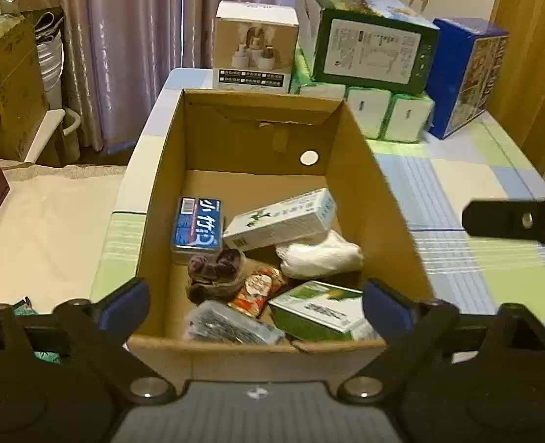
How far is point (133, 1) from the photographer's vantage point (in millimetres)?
1292

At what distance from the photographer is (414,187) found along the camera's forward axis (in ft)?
1.81

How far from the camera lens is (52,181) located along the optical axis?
84.8 cm

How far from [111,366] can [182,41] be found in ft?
5.34

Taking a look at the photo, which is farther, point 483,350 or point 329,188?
point 329,188

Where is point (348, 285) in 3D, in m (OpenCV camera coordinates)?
(0.082, 0.069, 0.386)

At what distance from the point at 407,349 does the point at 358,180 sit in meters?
0.35

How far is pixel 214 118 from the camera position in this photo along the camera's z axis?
0.46 metres

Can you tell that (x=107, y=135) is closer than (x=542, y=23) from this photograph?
No

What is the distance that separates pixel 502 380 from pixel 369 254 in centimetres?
31.9

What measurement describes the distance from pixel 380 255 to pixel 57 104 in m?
1.52

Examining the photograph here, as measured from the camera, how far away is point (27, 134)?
1.00 m

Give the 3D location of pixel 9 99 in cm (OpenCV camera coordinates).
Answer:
(-78.3, -34.9, 84.0)

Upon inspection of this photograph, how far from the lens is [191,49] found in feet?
4.71

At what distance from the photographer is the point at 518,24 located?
677 mm

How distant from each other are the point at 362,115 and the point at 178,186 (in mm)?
341

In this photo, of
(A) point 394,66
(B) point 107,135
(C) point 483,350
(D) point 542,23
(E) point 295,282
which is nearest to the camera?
(C) point 483,350

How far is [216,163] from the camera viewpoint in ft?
1.67

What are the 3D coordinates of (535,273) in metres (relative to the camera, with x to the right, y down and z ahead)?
(0.397, 0.087, 0.447)

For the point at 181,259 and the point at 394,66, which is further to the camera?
the point at 394,66

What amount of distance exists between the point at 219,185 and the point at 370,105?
293mm

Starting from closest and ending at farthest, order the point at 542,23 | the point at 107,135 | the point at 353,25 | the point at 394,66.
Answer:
the point at 353,25, the point at 394,66, the point at 542,23, the point at 107,135

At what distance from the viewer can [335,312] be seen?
293 millimetres
